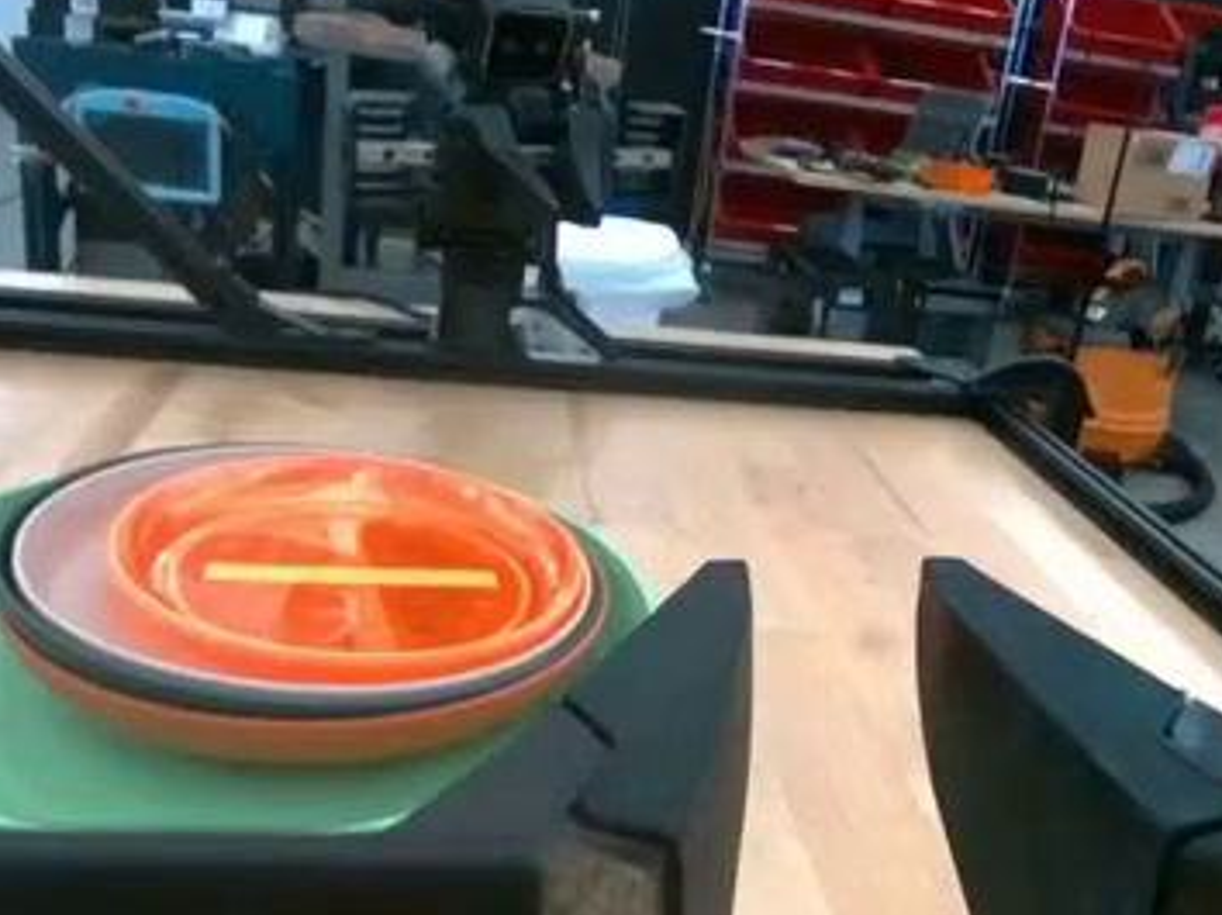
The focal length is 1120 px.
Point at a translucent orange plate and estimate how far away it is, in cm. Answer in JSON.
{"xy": [326, 564], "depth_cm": 39.2}
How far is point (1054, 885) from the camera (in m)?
0.073
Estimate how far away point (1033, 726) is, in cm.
7.5
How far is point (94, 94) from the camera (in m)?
2.368
